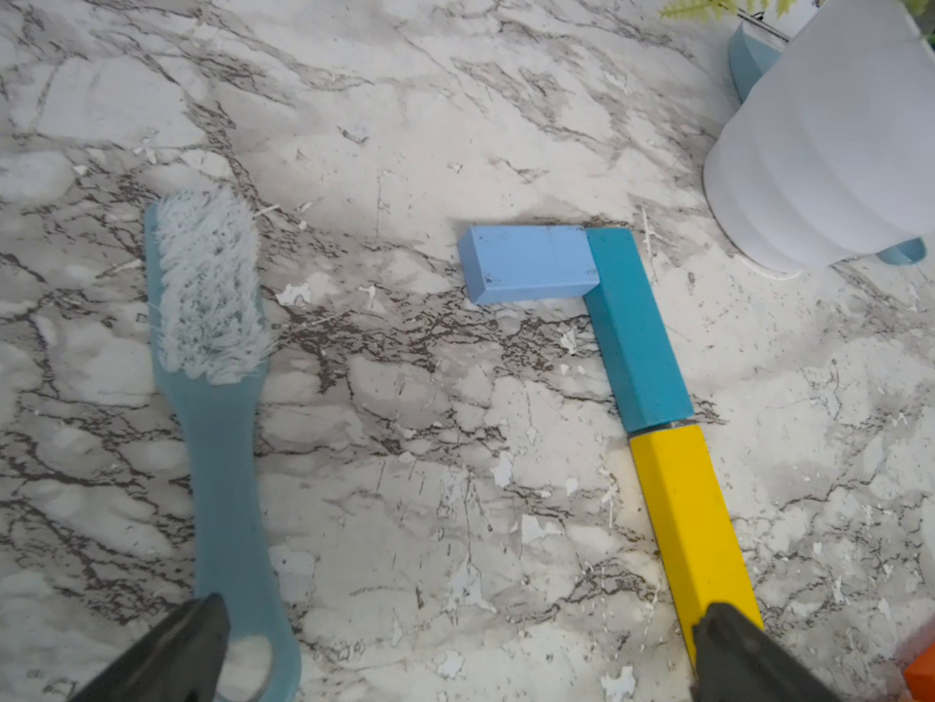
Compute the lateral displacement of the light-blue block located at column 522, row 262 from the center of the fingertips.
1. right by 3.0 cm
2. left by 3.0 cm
1
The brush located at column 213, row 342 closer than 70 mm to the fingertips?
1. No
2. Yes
1
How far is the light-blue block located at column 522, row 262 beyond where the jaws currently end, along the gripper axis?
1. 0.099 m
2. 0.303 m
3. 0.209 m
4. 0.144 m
4
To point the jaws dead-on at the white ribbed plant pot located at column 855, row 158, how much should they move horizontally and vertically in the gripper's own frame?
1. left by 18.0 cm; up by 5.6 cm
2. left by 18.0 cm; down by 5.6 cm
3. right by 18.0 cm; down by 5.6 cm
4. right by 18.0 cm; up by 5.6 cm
4
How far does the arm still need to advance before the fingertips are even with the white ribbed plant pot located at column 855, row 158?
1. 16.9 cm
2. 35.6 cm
1
